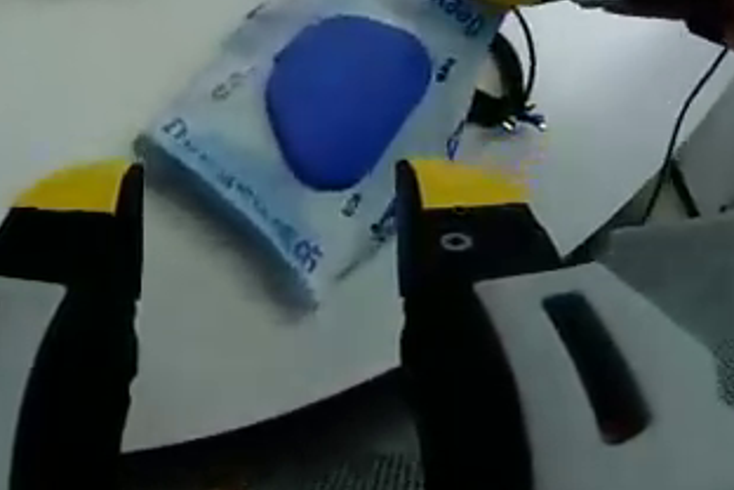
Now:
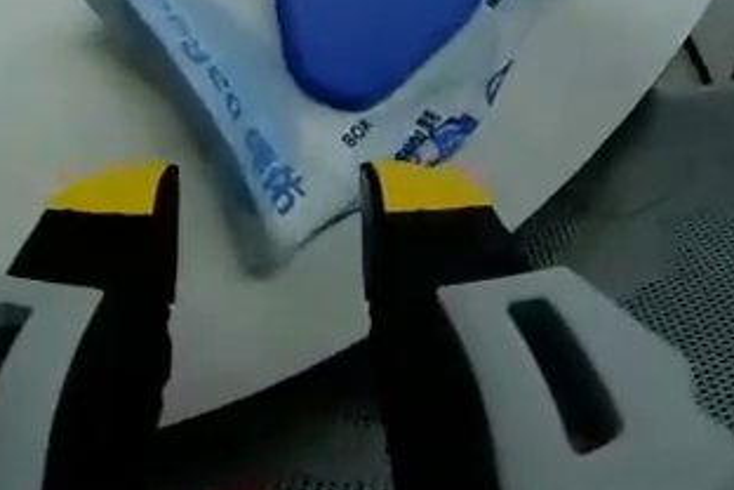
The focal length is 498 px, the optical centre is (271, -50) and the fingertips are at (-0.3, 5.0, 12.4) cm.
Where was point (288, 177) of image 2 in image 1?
[308, 247]
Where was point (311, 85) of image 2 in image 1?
[306, 176]
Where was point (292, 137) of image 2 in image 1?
[304, 218]
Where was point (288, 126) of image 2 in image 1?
[299, 210]
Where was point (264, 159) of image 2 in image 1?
[290, 237]
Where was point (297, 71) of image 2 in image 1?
[294, 167]
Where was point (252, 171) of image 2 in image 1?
[283, 248]
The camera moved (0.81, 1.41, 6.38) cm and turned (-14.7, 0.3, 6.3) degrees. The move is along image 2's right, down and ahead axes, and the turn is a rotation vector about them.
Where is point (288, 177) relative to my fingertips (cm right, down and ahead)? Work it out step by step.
In image 1: (308, 247)
Lens distortion: too large to triangulate
Depth by eye ~ 14.1 cm
Right of the camera ~ 0.5 cm
Down from the camera ~ 6.9 cm
From the fingertips = (right, down, depth) - fingertips = (0.5, 6.9, 14.1) - (-0.3, 5.0, 12.4) = (0.8, 1.9, 1.7) cm
Between the fingers? no
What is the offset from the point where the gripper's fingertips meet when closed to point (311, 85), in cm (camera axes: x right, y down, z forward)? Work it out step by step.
In image 1: (306, 176)
Lens distortion: too large to triangulate
Depth by eye ~ 15.9 cm
Right of the camera = (x - centre x) * depth / focal length = (311 - 271) * 15.9 / 498 = 1.3 cm
Down from the camera = (y - centre y) * depth / focal length = (85 - (-50)) * 15.9 / 498 = 4.3 cm
From the fingertips = (right, down, depth) - fingertips = (1.3, 4.3, 15.9) - (-0.3, 5.0, 12.4) = (1.6, -0.7, 3.5) cm
Between the fingers? no
